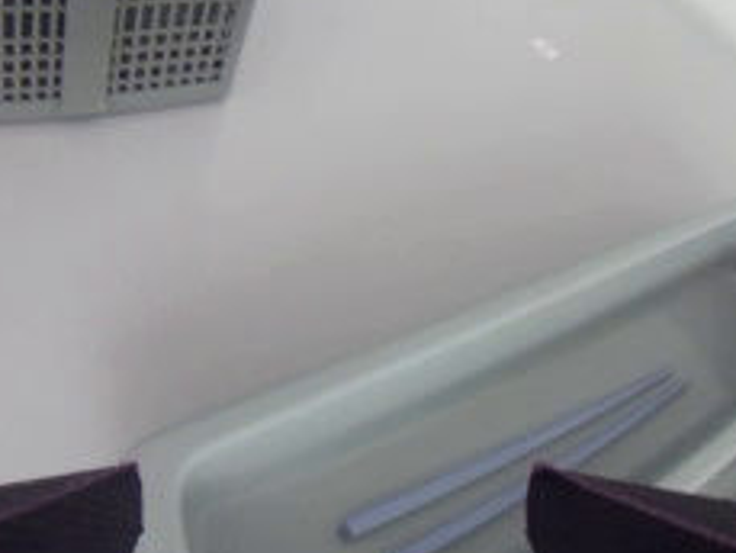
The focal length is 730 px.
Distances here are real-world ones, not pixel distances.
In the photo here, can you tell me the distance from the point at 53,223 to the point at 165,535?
141 millimetres

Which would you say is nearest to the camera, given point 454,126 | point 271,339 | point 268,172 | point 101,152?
point 271,339

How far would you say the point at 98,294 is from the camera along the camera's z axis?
0.253 meters

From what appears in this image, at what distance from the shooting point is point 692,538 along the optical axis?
0.066 metres

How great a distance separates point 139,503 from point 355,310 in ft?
0.609

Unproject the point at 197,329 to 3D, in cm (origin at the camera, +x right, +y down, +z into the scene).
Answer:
(-6.1, 1.9, 25.7)

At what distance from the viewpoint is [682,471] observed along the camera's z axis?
0.225 m

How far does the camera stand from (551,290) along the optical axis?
0.255 metres

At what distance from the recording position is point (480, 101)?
0.402m

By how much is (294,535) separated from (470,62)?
11.95 inches

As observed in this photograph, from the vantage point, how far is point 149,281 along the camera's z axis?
0.863 ft

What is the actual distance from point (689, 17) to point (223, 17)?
51.0cm

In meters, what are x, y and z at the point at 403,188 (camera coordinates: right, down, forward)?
(0.016, -0.041, 0.337)

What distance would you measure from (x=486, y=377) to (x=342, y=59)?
200 mm

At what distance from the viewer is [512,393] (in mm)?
282

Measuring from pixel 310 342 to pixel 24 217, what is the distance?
12.2 cm

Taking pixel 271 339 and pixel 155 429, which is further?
pixel 271 339

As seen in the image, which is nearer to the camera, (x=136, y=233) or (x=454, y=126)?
(x=136, y=233)

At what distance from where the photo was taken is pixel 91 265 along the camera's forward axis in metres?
0.258

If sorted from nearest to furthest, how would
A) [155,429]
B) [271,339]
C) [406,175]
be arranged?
1. [155,429]
2. [271,339]
3. [406,175]

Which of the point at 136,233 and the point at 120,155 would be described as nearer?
the point at 136,233

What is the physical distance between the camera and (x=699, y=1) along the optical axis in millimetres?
632

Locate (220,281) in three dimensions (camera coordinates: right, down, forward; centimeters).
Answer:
(-5.6, 0.2, 27.4)
